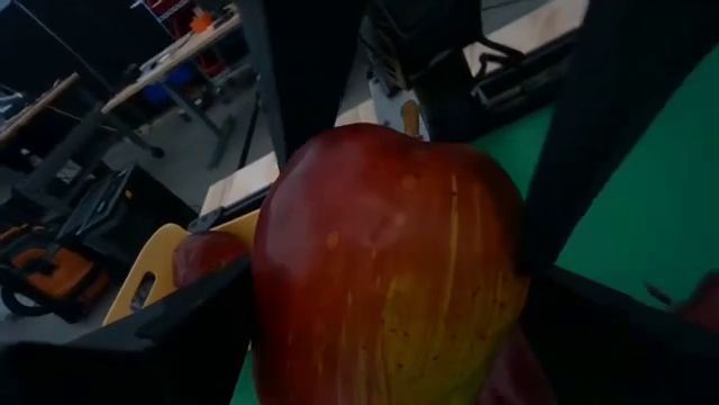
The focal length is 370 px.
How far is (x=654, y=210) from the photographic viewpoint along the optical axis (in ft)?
0.754

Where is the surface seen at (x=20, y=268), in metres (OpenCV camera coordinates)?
(-1.979, 0.362, 2.087)

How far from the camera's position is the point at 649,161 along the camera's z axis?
25.1cm

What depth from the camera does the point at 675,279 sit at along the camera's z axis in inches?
7.93

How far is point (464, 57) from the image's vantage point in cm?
33.1

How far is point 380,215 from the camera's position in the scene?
7.2cm

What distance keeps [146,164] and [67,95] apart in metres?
0.799

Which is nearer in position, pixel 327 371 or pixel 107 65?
pixel 327 371

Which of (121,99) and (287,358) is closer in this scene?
(287,358)

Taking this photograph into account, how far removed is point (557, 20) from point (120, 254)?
87.82 inches

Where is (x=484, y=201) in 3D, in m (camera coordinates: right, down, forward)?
(0.026, -0.001, 0.076)

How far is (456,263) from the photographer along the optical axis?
0.238 feet

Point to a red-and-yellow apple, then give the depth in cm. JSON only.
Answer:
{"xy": [387, 270], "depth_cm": 7.2}

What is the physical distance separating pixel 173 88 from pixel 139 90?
29.2cm

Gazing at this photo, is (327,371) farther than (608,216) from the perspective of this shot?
No

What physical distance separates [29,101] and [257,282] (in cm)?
409.3

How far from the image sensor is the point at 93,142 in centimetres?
322.2

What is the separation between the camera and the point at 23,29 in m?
3.115
